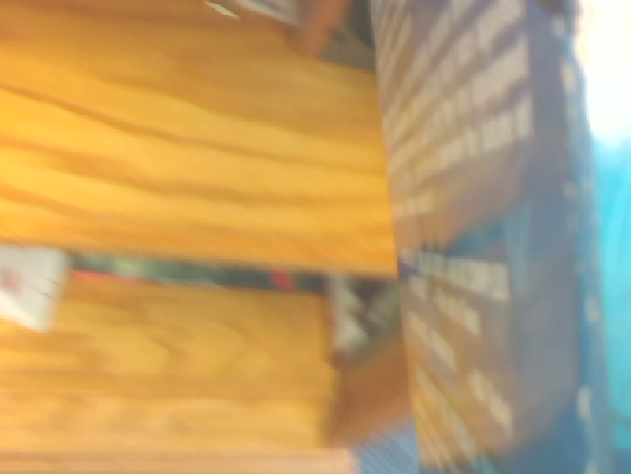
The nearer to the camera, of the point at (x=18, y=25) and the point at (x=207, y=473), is the point at (x=18, y=25).
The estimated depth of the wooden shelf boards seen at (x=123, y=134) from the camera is 535 mm.
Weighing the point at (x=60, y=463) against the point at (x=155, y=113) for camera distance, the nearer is the point at (x=155, y=113).
